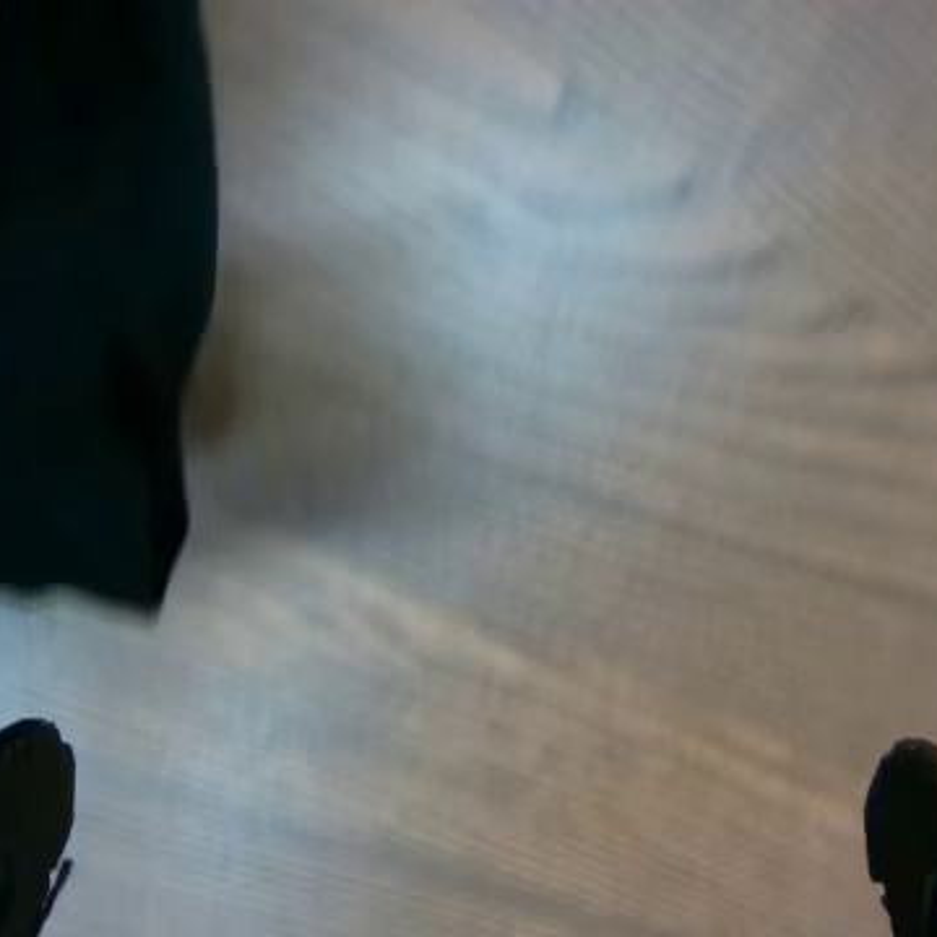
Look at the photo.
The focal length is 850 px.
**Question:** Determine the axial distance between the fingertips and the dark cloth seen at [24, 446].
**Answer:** 0.039 meters

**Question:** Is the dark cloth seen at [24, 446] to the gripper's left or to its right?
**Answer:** left

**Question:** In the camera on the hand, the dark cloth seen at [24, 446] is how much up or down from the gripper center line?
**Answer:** 0.022 meters up

